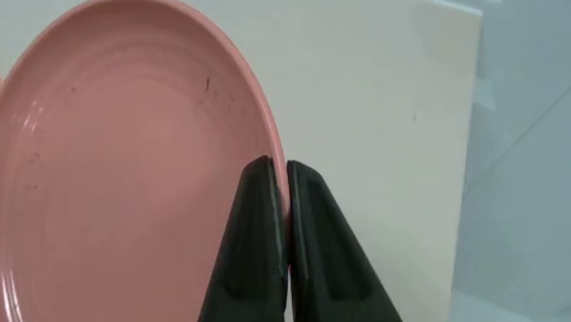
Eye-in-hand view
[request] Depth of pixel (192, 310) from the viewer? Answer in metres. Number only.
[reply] 0.136
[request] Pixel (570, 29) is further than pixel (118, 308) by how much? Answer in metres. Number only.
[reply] 0.439
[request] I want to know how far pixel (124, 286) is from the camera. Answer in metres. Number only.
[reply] 0.152
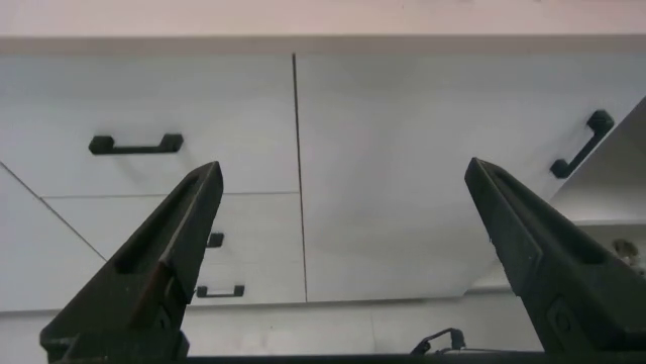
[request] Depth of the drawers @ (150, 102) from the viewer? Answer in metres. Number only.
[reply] 0.345
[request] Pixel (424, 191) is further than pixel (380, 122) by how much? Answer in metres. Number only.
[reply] 0.108
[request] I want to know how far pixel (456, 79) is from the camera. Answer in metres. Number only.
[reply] 0.337
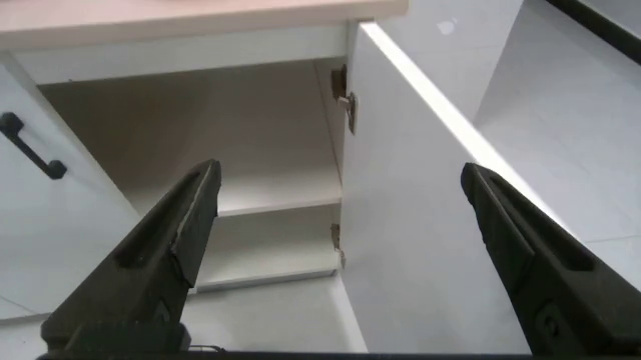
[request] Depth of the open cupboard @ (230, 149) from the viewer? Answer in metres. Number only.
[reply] 0.731
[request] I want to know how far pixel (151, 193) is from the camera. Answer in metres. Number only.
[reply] 0.659
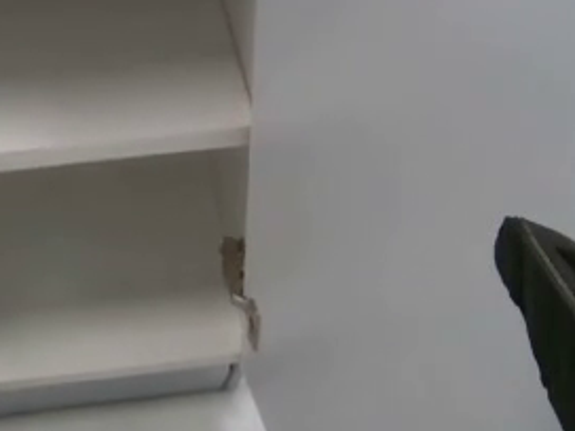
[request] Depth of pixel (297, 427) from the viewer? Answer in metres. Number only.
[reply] 0.580
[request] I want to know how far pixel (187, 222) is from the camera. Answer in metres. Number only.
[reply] 0.775
